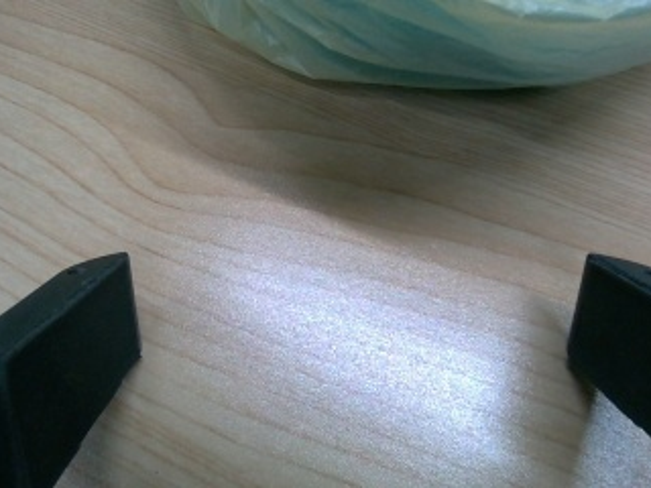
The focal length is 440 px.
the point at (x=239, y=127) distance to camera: 124mm
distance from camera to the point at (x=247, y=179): 116mm
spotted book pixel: spotted book not visible
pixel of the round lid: not in view
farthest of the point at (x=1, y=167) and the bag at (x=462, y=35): the point at (x=1, y=167)
